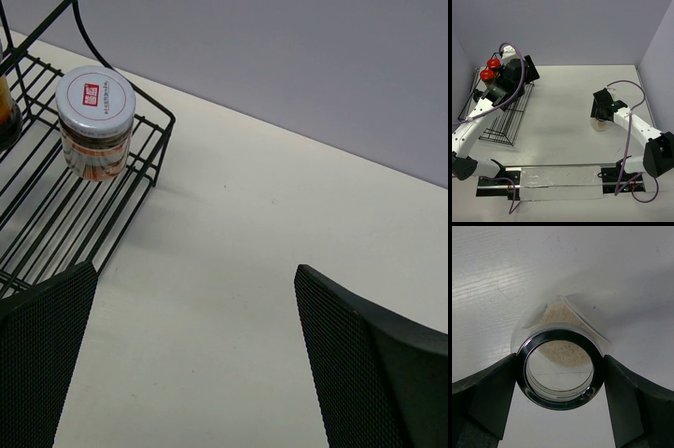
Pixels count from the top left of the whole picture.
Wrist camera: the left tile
(1) how wide the silver-lidded jar at (97, 121) is in mm?
Solution: roughly 56 millimeters
(2) Work out how far the rack at (32, 232) is from the silver-lidded jar at (97, 121). In mm, please.
Solution: roughly 246 millimeters
(3) What's the span of the silver-lidded jar at (97, 121) along its longest direction in mm?
Solution: roughly 104 millimeters
